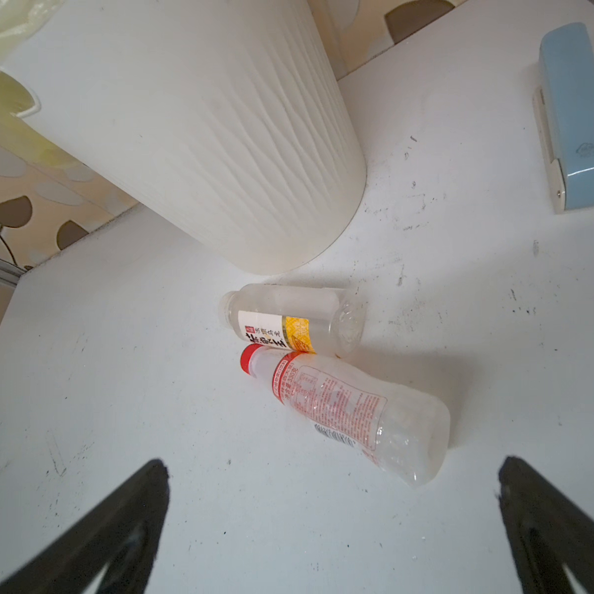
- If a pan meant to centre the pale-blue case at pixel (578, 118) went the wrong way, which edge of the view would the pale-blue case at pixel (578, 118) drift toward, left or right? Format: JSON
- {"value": "right"}
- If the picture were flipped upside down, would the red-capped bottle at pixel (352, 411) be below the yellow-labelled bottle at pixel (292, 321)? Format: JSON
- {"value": "no"}
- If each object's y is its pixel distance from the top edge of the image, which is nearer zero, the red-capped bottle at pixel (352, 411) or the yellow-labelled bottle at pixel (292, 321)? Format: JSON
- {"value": "the yellow-labelled bottle"}
